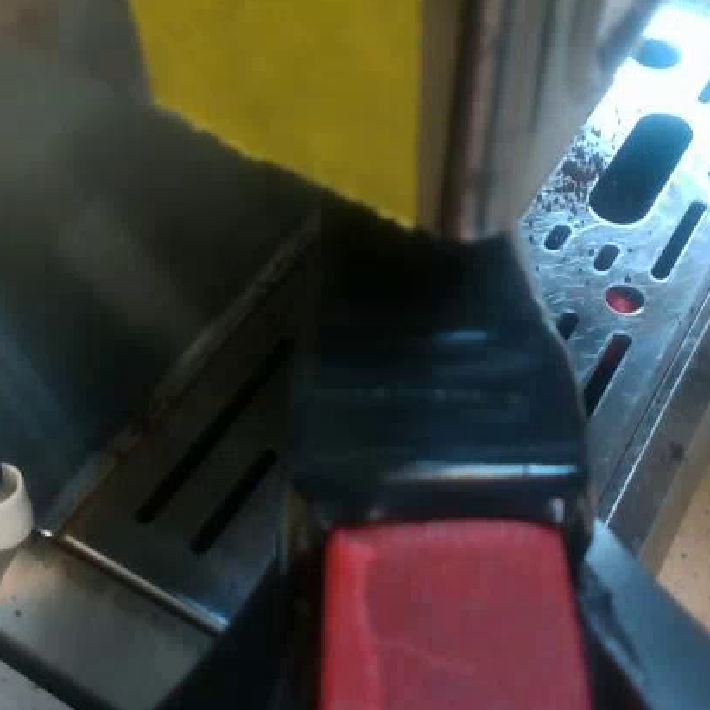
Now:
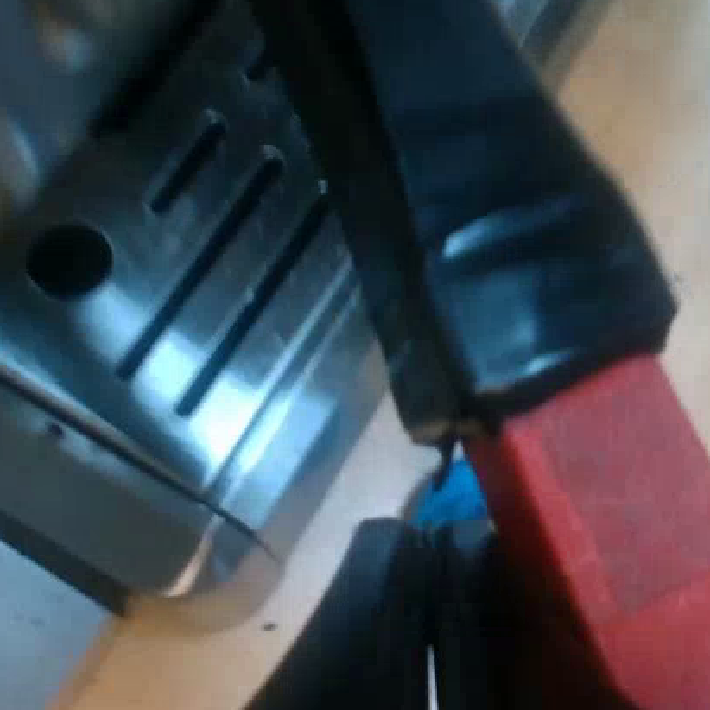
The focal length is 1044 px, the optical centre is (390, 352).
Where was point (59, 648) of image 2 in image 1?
out of view
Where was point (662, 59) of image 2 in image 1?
out of view
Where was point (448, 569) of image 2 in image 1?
on the gripper
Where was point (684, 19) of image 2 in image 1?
out of view
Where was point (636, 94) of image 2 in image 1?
out of view
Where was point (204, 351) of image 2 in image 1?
hidden
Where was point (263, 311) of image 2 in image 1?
hidden
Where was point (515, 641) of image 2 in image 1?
on the gripper
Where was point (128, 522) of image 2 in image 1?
out of view
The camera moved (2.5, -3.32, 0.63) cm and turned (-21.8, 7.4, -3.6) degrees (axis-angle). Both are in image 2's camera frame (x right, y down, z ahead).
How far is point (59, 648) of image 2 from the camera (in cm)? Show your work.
Same point in image 1: out of view, so can't triangulate
Depth ≈ 22.6 cm
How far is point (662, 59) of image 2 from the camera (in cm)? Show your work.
Same point in image 1: out of view, so can't triangulate
Depth ≈ 35.1 cm
